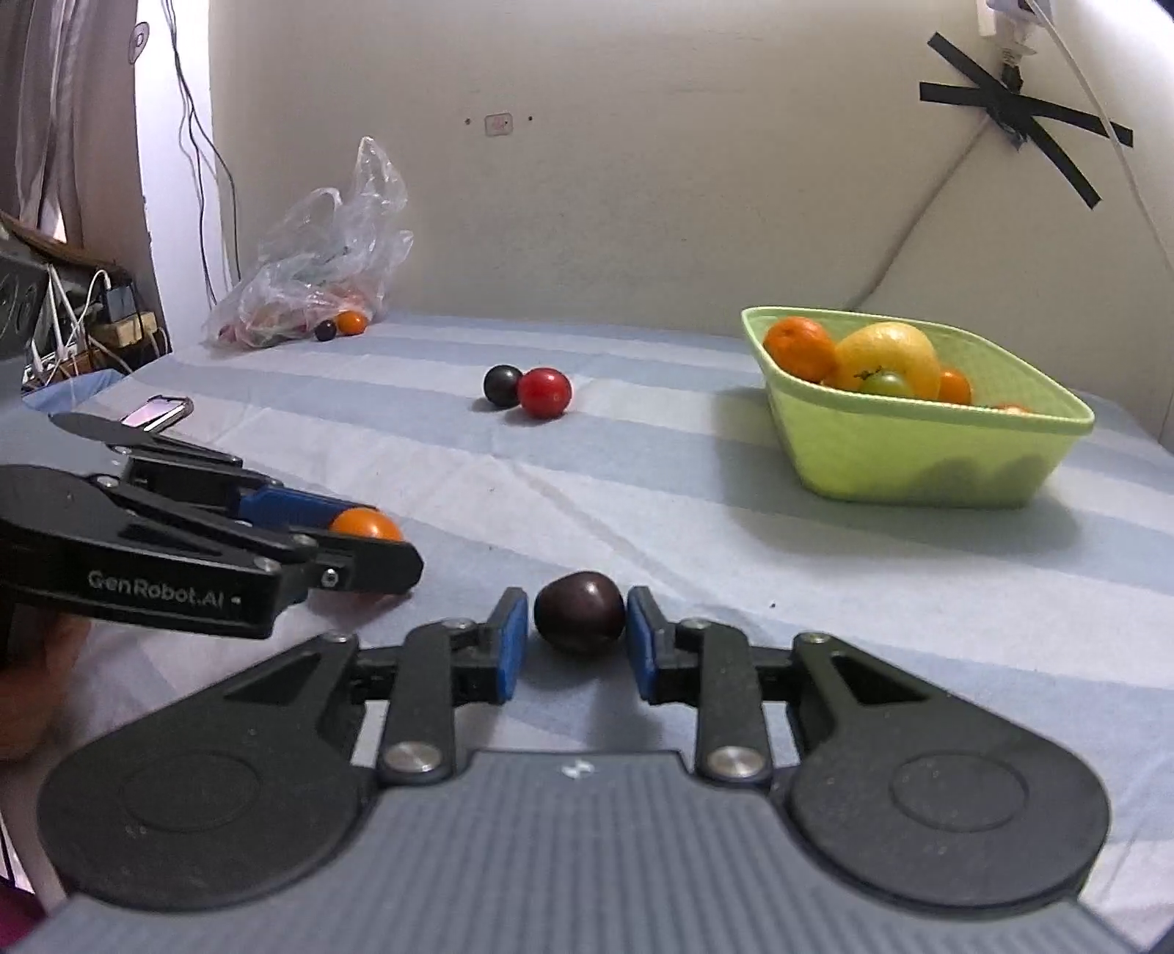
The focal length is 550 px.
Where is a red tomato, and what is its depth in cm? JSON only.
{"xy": [544, 392], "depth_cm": 29.5}
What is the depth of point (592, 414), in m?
0.309
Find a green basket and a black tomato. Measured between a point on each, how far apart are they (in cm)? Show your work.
Green basket: at (917, 459), depth ≈ 18.7 cm
Black tomato: at (502, 384), depth ≈ 31.7 cm
Offset in the image plane ≈ 18.4 cm
Depth offset = 31.7 - 18.7 = 13.0 cm
Total distance = √(offset in the image plane² + depth offset²) = √(18.4² + 13.0²) = 22.5 cm
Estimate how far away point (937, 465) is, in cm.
18.6
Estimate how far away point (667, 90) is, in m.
0.403
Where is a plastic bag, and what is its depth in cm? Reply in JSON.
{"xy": [323, 271], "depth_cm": 54.1}
